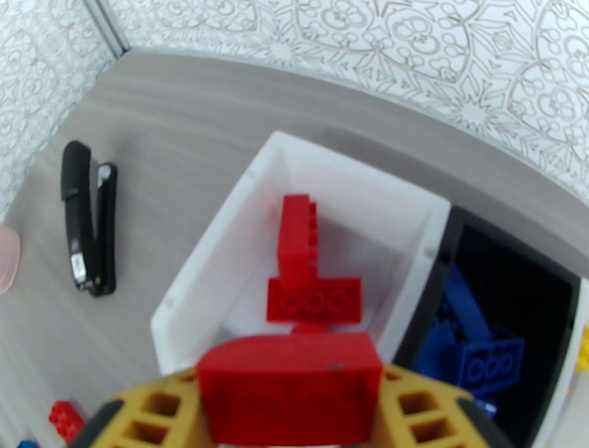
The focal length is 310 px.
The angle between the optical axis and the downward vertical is 24 degrees.
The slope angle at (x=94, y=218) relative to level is 79 degrees.
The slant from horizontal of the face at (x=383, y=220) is 87 degrees.
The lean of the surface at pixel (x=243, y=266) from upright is 1 degree.
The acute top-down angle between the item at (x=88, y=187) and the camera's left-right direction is 75 degrees.
